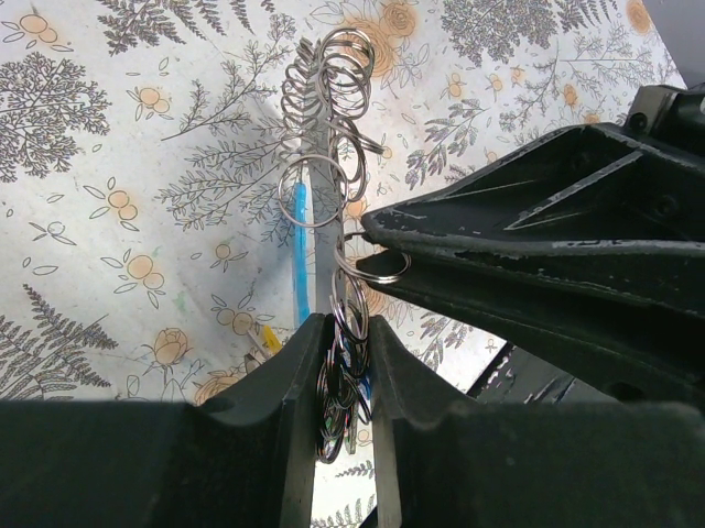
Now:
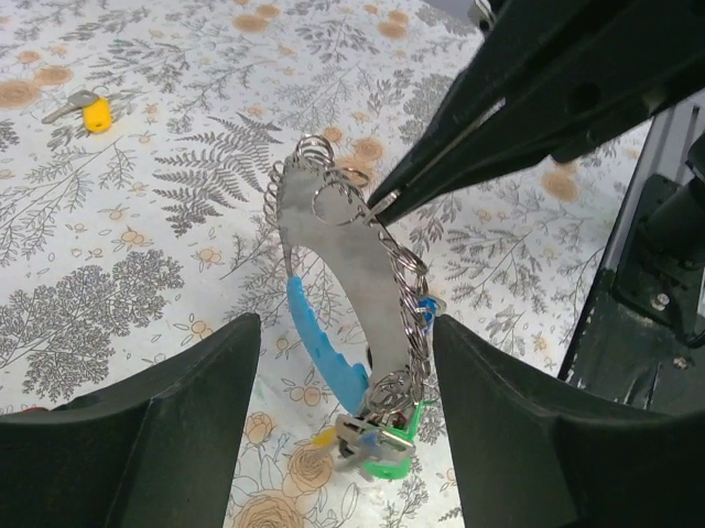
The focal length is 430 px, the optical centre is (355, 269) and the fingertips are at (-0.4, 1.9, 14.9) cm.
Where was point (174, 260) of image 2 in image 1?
[101, 89]
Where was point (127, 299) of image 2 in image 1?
[17, 127]
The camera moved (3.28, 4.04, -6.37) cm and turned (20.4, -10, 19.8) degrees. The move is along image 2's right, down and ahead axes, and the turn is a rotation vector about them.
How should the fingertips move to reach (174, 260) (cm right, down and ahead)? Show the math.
In image 1: (101, 89)
Lens distortion: small
Corrected for the turn = (101, 89) rotated by (-20.4, 10, -19.8) degrees = (187, 327)
Shift in y = 327 - 260 = 67 px
Pixels from centre = 327 - 269 = 58 px
Depth = (focal length * move down - pixels from centre * move ahead) / shift = (430 * 4.04 - 58 * (-6.37)) / 67 = (1737.2 - (-369.46)) / 67 = 2106.66 / 67 = 31.4 cm
Right of the camera = (x - centre x) * depth / focal length = (174 - 355) * 31.4 / 430 = -13.2 cm
Down from the camera = (y - centre y) * depth / focal length = (260 - 269) * 31.4 / 430 = -0.7 cm
From the fingertips = (right, down, depth) - fingertips = (-13.2, -0.7, 31.4) - (-0.4, 1.9, 14.9) = (-12.8, -2.6, 16.5) cm
Between the fingers? no
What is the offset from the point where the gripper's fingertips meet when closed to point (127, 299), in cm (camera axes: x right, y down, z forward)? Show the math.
In image 1: (17, 127)
Lens distortion: small
Corrected for the turn = (17, 127) rotated by (-20.4, 10, -19.8) degrees = (126, 384)
Shift in y = 384 - 299 = 85 px
Pixels from centre = 384 - 269 = 115 px
Depth = (focal length * move down - pixels from centre * move ahead) / shift = (430 * 4.04 - 115 * (-6.37)) / 85 = (1737.2 - (-732.55)) / 85 = 2469.75 / 85 = 29.1 cm
Right of the camera: about -15.6 cm
Down from the camera: about 2.1 cm
From the fingertips = (right, down, depth) - fingertips = (-15.6, 2.1, 29.1) - (-0.4, 1.9, 14.9) = (-15.2, 0.2, 14.2) cm
Between the fingers? no
